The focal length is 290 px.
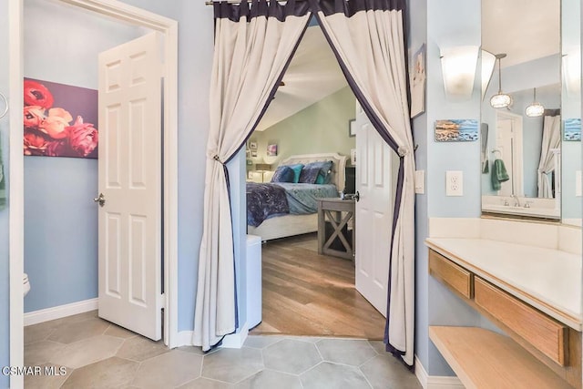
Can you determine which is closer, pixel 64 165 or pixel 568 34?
pixel 568 34

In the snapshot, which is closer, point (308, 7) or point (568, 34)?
point (568, 34)

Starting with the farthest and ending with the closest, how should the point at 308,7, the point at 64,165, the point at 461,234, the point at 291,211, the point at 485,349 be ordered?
the point at 291,211 → the point at 64,165 → the point at 308,7 → the point at 461,234 → the point at 485,349

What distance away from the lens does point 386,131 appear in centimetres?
165

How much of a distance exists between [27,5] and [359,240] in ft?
10.5

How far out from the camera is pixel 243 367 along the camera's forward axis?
65.9 inches

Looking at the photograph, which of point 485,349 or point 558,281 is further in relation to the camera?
point 485,349

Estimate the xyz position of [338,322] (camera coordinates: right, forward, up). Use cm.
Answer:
(36, 219, -97)

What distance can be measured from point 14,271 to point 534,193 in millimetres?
2513

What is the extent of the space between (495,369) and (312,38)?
3776 millimetres

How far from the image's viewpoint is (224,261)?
175 centimetres

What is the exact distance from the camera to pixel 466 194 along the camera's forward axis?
4.91 feet

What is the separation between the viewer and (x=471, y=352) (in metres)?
1.21

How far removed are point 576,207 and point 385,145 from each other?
4.02 feet

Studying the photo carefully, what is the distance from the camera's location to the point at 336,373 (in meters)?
1.61

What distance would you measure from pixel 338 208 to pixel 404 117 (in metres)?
2.25

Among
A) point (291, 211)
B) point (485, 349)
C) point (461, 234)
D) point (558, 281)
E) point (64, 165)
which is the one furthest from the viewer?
point (291, 211)

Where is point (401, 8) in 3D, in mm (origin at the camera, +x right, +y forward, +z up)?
(642, 1681, 1087)

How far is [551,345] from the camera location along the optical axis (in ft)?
2.43

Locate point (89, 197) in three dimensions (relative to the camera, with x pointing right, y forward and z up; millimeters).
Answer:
(-1677, 2389, -23)

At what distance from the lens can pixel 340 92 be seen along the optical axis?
612 cm

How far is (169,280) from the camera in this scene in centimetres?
186

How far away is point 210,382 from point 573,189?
1.96 metres
